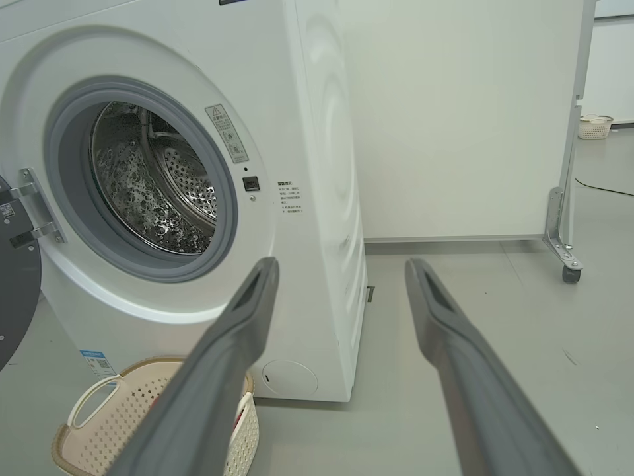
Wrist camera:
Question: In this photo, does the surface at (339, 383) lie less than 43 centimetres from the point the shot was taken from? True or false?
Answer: false

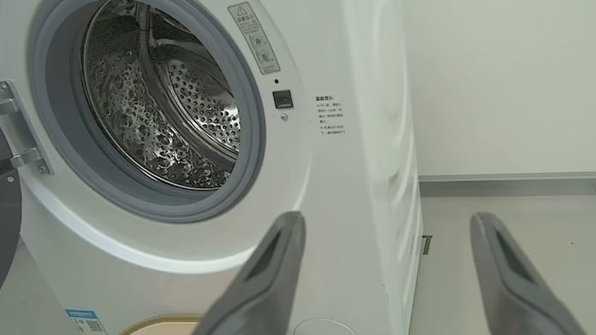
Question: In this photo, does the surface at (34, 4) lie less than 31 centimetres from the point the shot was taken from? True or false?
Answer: false

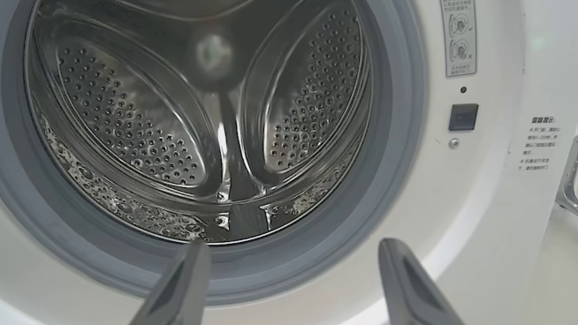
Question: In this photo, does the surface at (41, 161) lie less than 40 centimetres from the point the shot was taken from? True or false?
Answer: true

